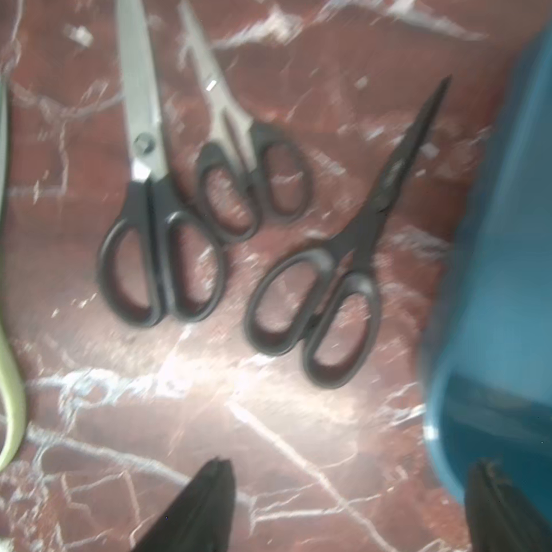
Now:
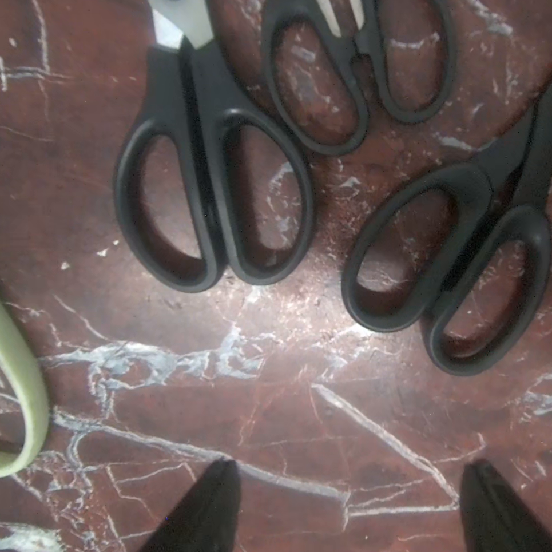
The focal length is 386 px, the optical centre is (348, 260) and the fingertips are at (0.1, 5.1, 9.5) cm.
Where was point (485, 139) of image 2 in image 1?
[333, 231]
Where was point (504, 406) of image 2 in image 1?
[367, 419]
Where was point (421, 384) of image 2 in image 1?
[305, 401]
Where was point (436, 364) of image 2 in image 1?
[312, 383]
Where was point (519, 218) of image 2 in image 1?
[355, 278]
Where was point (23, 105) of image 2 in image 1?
[45, 210]
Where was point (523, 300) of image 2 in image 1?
[367, 334]
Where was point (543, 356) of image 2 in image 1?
[390, 378]
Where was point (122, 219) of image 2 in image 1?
[99, 280]
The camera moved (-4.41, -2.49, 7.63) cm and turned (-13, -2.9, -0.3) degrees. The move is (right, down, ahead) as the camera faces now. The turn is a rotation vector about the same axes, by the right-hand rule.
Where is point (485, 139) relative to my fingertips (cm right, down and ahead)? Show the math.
In image 1: (333, 231)
Lens distortion: small
Without the rotation = (333, 231) rotated by (13, 2.9, 0.3) degrees = (353, 140)
Shift in x = 353 - 485 = -132 px
Pixels from centre = 353 - 348 = 5 px
Depth = (focal length · move right - pixels from centre · move ahead) / shift = (386 · (-4.41) - 5 · 7.63) / (-132) = (-1702.26 - 38.15) / (-132) = -1740.41 / (-132) = 13.2 cm
Right of the camera ≈ 4.7 cm
Down from the camera ≈ -3.9 cm
Offset = (right, down, depth) - fingertips = (4.7, -3.9, 13.2) - (0.1, 5.1, 9.5) = (4.6, -9.0, 3.7) cm
Between the fingers? no
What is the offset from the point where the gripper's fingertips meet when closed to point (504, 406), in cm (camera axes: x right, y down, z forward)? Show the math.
In image 1: (367, 419)
Lens distortion: small
Without the rotation = (367, 419) rotated by (13, 2.9, 0.3) degrees = (384, 324)
Shift in x = 384 - 504 = -120 px
Pixels from centre = 384 - 348 = 36 px
Depth = (focal length · move right - pixels from centre · move ahead) / shift = (386 · (-4.41) - 36 · 7.63) / (-120) = (-1702.26 - 274.68) / (-120) = -1976.94 / (-120) = 16.5 cm
Right of the camera ≈ 6.7 cm
Down from the camera ≈ 5.8 cm
Offset = (right, down, depth) - fingertips = (6.7, 5.8, 16.5) - (0.1, 5.1, 9.5) = (6.6, 0.7, 7.0) cm
Between the fingers? no
